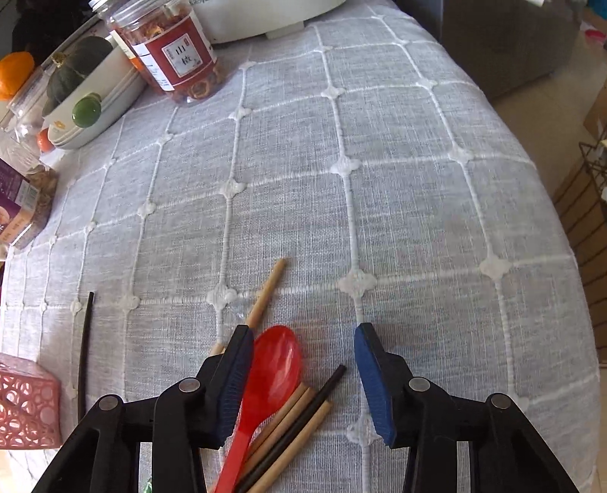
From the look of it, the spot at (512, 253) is 11.9 cm from the camera.
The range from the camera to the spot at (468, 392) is 10.2 cm.
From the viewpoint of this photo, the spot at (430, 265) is 12.8 cm away.
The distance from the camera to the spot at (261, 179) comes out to 16.9 cm.
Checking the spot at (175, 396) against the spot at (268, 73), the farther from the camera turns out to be the spot at (268, 73).
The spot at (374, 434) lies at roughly 10.6 cm from the camera.
